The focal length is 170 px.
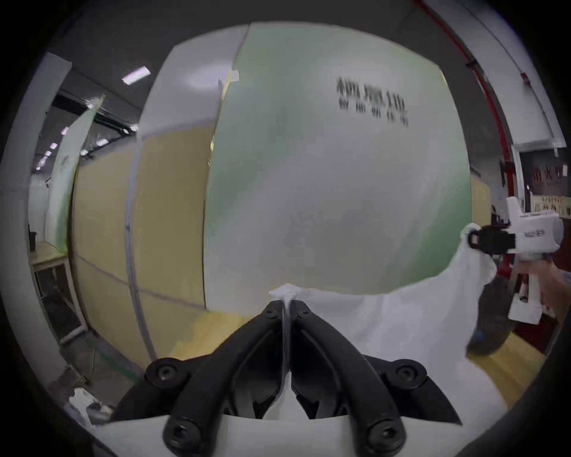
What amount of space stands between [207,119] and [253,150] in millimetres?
225

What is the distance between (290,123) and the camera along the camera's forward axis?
18.89 inches

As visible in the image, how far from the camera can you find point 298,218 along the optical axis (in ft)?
1.64

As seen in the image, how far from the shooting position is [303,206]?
1.632ft

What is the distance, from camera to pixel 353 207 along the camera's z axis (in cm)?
50.0

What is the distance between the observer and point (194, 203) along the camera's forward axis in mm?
492

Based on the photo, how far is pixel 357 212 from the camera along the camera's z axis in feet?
1.64

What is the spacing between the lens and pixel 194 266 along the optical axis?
50.4cm

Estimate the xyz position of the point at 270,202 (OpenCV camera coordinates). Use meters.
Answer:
(-0.045, -0.081, 0.495)

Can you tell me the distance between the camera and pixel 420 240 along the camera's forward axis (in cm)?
51.0

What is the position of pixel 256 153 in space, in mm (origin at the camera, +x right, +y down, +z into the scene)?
(-90, -235, 484)

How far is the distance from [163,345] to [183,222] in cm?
38.4

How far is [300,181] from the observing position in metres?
0.49

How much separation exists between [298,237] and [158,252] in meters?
0.50

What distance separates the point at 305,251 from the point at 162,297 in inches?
22.40

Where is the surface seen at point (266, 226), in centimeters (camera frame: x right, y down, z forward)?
(-5.8, -0.8, 49.9)

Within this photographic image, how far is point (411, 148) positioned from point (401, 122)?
0.12 meters

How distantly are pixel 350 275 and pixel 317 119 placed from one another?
1.722 feet
